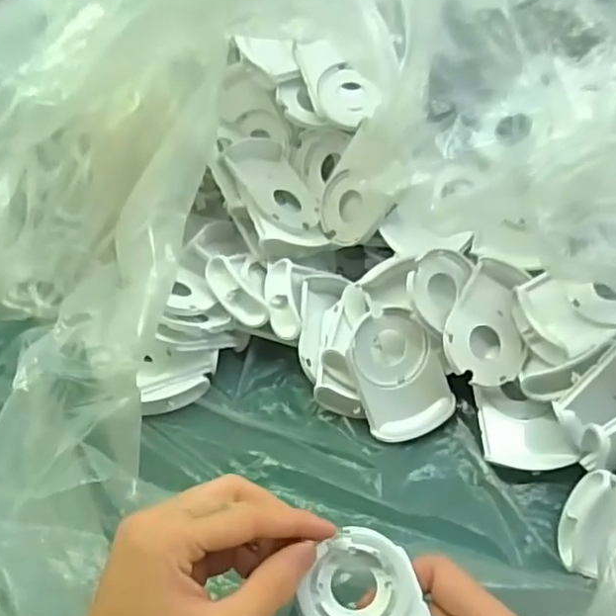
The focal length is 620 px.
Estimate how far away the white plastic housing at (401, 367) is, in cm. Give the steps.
Opposite edges: (382, 309), (418, 437)
True span ≈ 8.6 cm
Apparent span = √((418 − 382)² + (437 − 309)²) = 133 px
Distance from the camera = focal length × true span / apparent span = 620 × 8.6 / 133 = 40.1 cm
